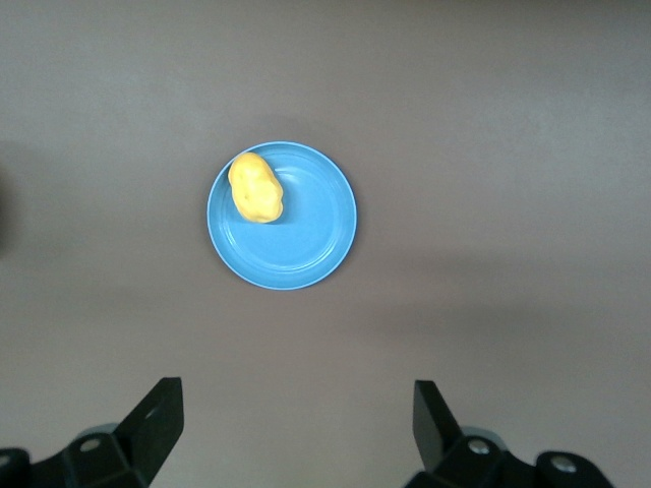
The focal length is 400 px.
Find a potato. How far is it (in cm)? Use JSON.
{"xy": [255, 188], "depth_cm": 48.3}
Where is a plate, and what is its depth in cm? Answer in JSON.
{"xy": [305, 244], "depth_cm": 54.0}
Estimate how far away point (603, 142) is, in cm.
52.9
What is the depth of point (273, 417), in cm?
58.7
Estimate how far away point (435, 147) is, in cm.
52.9
